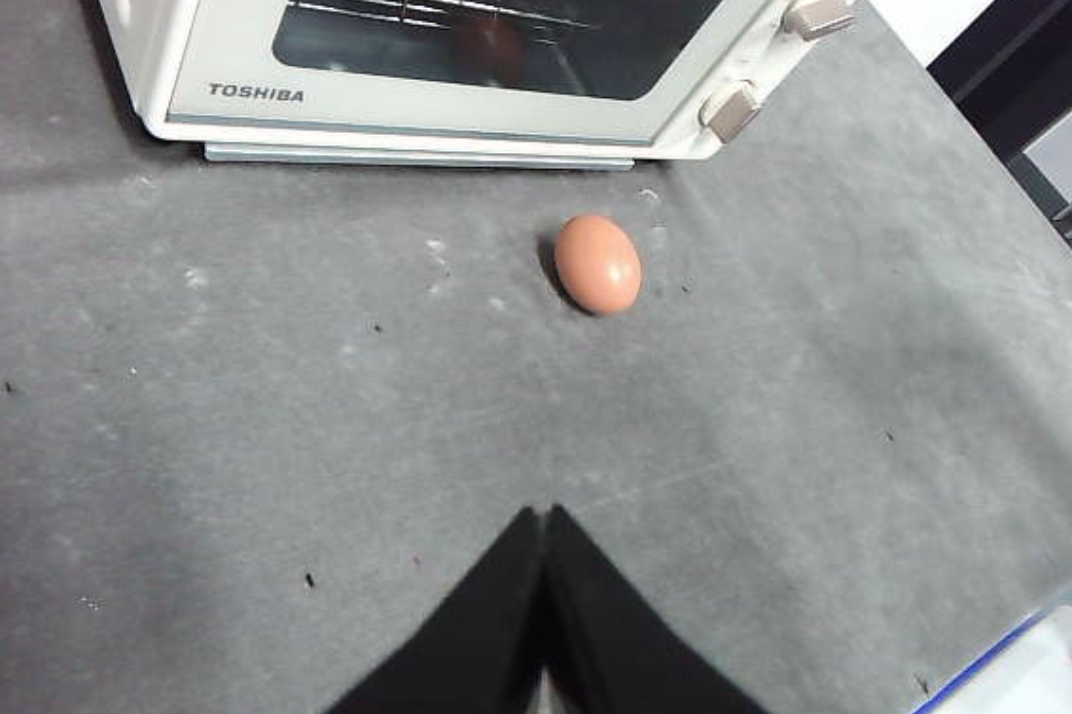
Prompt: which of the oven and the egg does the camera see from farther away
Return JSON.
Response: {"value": "egg"}

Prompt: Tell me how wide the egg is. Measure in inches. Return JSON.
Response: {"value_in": 1.9}

